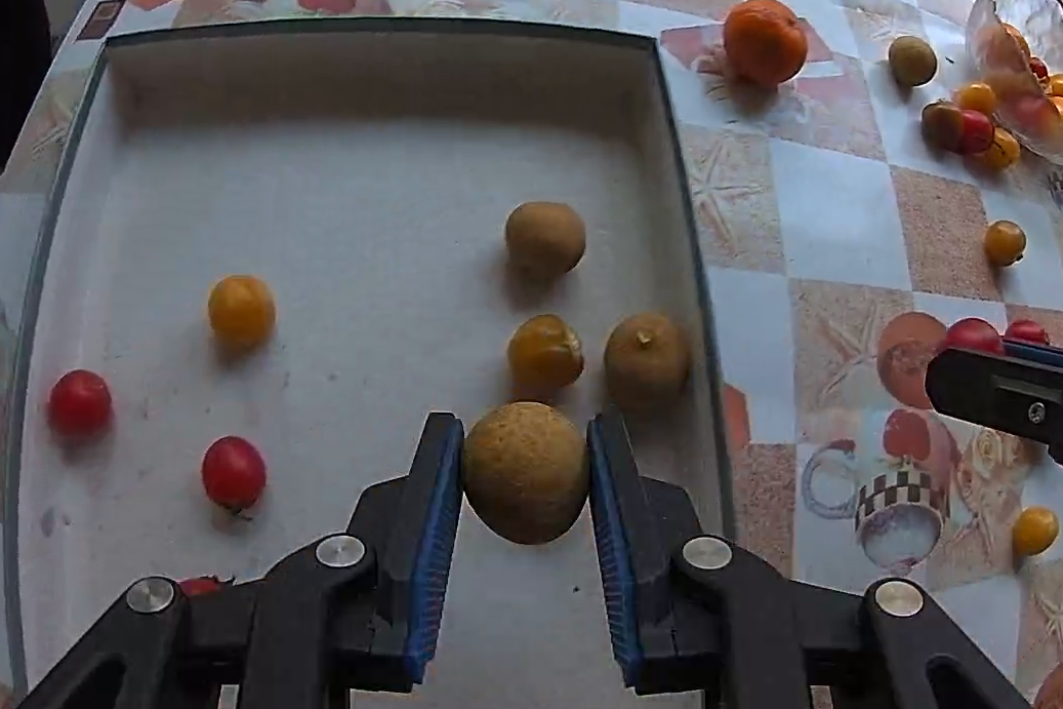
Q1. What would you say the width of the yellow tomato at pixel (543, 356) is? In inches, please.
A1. 0.9 inches, roughly.

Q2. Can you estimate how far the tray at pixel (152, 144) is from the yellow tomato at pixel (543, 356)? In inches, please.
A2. It comes to 6.6 inches.

